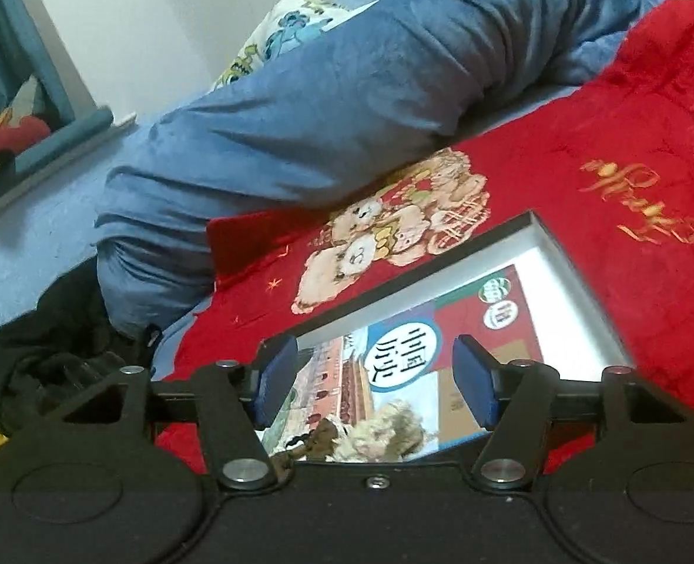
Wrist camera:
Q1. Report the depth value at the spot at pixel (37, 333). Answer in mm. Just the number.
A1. 661

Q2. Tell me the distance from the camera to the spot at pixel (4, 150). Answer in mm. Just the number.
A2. 772

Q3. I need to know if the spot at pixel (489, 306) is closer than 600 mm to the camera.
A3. yes

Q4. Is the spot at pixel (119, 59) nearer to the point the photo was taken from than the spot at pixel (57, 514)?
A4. no

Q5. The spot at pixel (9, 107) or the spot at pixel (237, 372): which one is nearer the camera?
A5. spot at pixel (237, 372)

